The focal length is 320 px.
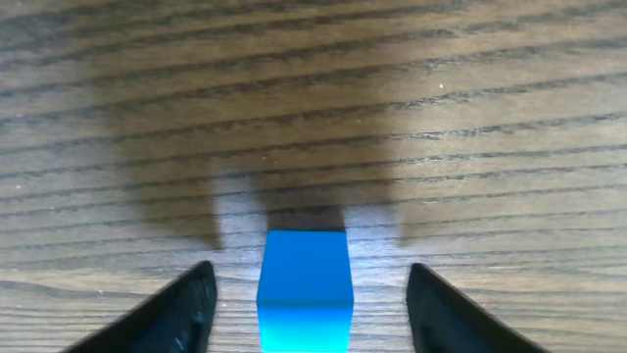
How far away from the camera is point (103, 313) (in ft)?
0.418

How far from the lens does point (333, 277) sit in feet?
0.288

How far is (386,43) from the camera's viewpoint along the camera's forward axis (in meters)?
0.076

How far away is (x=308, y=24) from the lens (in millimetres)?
73

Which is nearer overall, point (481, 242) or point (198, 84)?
point (198, 84)

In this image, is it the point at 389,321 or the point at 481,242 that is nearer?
the point at 481,242

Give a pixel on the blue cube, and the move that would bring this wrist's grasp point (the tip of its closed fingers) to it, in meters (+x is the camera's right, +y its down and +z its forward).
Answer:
[304, 288], offset (-0.002, -0.002, -0.015)

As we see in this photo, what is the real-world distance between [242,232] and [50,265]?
0.239ft

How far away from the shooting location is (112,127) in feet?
0.289

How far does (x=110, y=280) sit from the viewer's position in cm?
11.8

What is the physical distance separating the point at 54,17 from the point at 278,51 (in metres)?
0.053

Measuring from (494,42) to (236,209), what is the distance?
8.3cm

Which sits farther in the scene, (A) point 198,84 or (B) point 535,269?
(B) point 535,269

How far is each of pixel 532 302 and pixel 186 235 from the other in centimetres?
13.3

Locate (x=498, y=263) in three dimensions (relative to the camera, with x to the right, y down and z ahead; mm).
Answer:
(66, 30, 114)

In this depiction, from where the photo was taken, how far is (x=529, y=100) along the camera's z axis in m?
0.084

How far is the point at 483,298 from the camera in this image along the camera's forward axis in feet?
0.405

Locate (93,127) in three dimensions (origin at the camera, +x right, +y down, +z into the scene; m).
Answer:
(-0.060, -0.014, 0.088)
